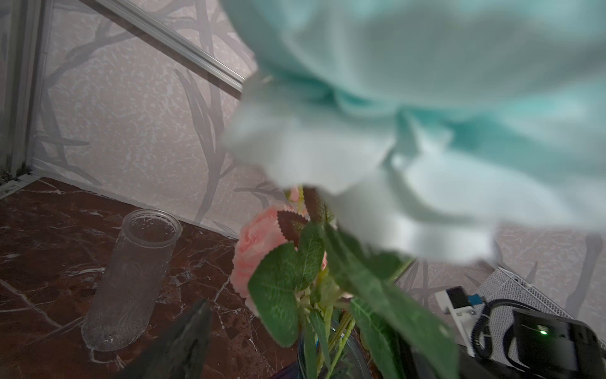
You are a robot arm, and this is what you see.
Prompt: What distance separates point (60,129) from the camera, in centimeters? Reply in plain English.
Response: The z-distance from the camera to point (60,129) is 48.1 cm.

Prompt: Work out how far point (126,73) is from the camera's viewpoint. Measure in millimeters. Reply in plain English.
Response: Point (126,73) sits 462 mm from the camera.

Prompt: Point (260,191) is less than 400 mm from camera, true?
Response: no

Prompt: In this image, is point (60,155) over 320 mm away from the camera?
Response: yes

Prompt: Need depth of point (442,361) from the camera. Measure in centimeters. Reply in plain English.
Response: From the lens, point (442,361) is about 6.0 cm away.

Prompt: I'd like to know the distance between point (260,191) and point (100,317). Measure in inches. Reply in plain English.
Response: The segment joining point (260,191) and point (100,317) has a length of 16.6 in.

